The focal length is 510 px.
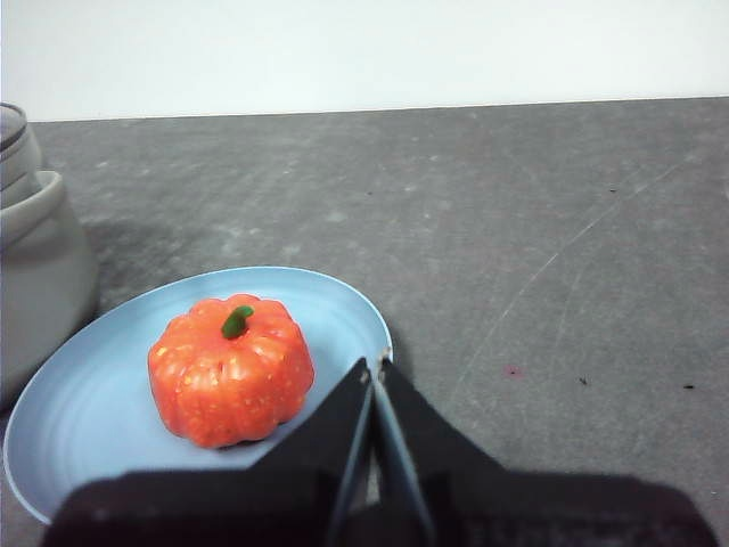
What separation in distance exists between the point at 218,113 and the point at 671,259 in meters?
0.68

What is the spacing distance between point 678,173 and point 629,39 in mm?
262

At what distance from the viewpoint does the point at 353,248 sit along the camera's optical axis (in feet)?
1.39

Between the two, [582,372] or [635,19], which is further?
[635,19]

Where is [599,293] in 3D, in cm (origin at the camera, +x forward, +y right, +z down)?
(34.3, 15.0, 1.4)

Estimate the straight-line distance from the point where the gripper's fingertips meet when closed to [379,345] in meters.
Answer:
0.16

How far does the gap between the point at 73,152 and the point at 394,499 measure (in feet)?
2.52

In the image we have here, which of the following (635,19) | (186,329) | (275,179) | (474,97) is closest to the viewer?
(186,329)

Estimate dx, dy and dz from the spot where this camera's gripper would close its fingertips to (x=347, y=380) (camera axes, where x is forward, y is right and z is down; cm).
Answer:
(-2.1, -0.6, -0.2)

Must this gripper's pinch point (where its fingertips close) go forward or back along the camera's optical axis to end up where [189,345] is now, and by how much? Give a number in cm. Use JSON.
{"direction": "forward", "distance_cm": 11.2}

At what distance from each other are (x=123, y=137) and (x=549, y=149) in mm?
591

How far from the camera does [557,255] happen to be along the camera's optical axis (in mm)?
387

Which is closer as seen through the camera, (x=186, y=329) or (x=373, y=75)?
(x=186, y=329)

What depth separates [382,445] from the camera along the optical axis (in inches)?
4.12

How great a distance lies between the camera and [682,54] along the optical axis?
0.64m

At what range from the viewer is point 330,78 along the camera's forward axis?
0.75m

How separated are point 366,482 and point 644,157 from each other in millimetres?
516

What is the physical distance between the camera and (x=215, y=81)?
0.78 meters

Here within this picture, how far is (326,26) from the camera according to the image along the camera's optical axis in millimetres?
707

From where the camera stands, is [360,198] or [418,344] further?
[360,198]

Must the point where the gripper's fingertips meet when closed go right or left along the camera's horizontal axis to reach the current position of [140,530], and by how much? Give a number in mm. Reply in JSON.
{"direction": "left", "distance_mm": 24}

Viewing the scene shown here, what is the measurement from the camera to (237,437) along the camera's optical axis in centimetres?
24.5

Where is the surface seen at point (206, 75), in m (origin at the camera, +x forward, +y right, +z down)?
(0.776, -0.251, -0.296)

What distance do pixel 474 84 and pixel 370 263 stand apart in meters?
0.42

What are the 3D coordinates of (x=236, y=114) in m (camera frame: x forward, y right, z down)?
(0.803, -0.214, -0.246)

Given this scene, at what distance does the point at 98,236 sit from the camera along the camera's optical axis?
0.48 meters

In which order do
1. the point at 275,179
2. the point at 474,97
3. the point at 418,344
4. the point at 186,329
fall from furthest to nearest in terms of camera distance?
1. the point at 474,97
2. the point at 275,179
3. the point at 418,344
4. the point at 186,329
